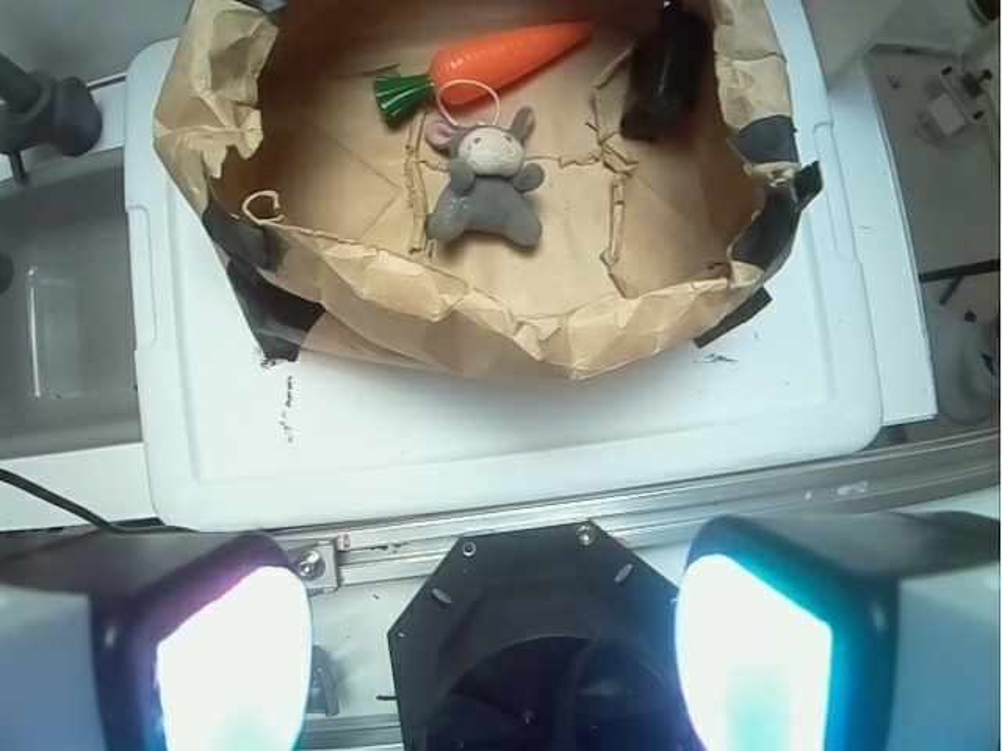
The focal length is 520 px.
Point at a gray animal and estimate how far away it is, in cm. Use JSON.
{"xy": [481, 199], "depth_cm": 26.7}
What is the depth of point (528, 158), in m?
0.291
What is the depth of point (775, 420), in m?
0.273
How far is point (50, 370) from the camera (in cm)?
30.7
